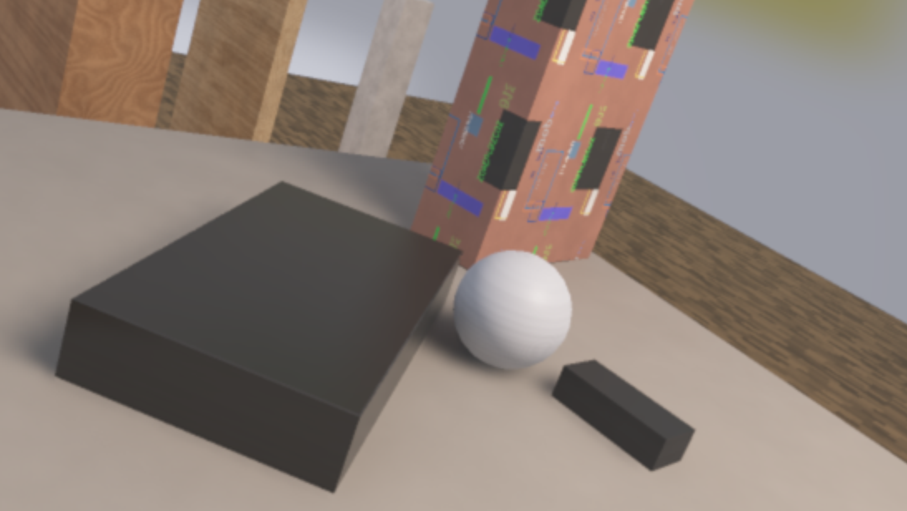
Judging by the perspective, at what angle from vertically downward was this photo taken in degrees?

71°

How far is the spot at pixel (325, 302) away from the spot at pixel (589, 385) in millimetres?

163mm

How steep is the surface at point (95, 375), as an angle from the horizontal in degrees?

90°

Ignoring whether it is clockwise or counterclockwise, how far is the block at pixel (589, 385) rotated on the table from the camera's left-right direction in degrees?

46°

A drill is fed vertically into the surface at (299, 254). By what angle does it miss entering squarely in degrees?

0°

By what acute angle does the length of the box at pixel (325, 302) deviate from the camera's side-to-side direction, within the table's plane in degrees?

79°

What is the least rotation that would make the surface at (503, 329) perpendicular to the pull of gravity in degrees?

89°

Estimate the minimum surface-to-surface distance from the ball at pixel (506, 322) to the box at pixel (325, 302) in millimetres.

8mm

